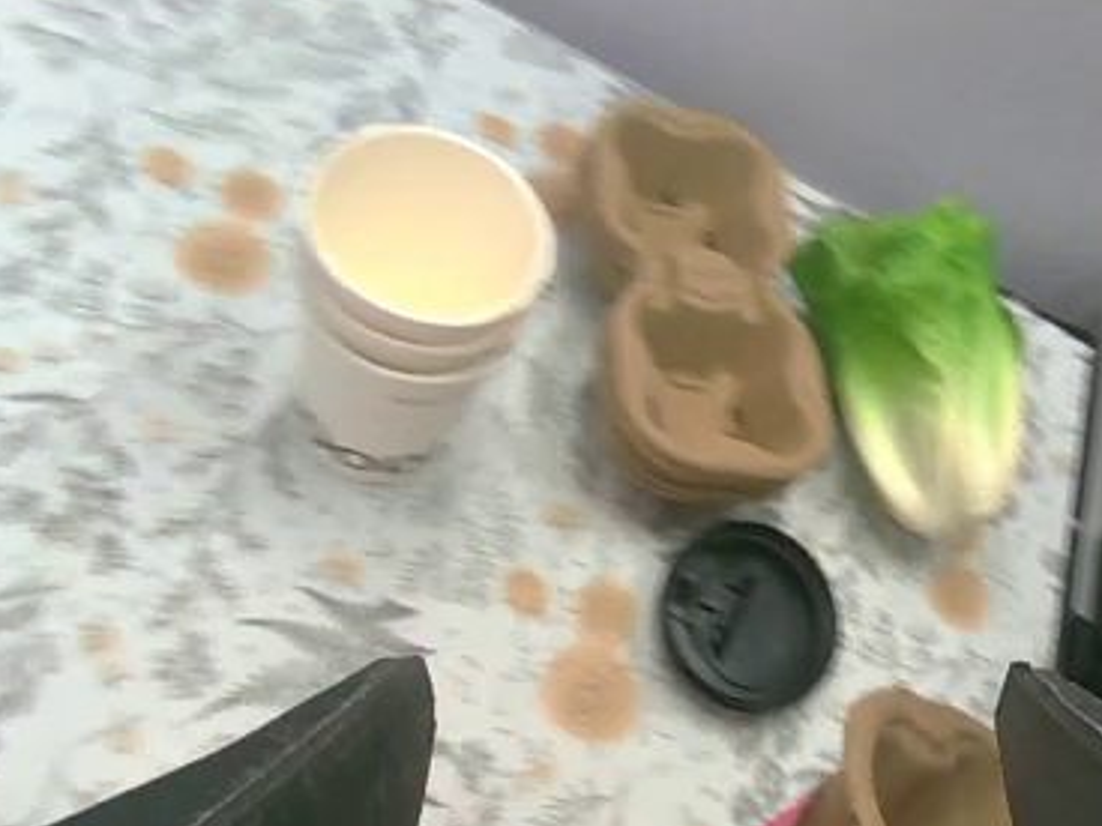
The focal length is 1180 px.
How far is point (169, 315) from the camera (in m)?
0.52
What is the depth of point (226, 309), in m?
0.53
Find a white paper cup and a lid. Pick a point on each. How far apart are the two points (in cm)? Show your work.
White paper cup: pixel (432, 240), depth ~ 42.4 cm
Lid: pixel (744, 597), depth ~ 56.6 cm
Difference in the image plane ~ 17.7 cm
Depth difference = 56.6 - 42.4 = 14.2 cm
Total distance = sqrt(difference in the image plane**2 + depth difference**2) = sqrt(17.7**2 + 14.2**2) = 22.7 cm
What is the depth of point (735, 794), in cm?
53.5
